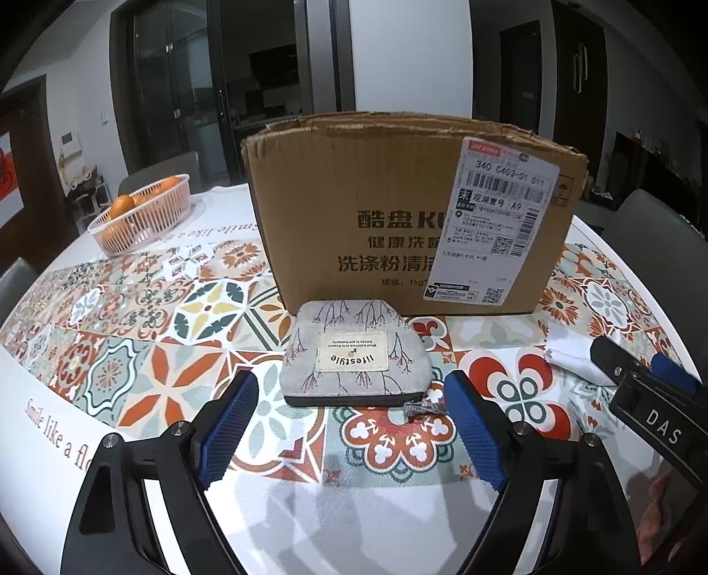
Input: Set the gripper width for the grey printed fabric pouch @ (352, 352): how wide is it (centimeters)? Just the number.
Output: 9.7
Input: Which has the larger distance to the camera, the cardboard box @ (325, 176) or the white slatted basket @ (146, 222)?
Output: white slatted basket
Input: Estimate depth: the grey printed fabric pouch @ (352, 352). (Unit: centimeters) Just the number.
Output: 18.2
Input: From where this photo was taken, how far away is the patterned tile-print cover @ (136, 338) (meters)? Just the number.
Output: 0.222
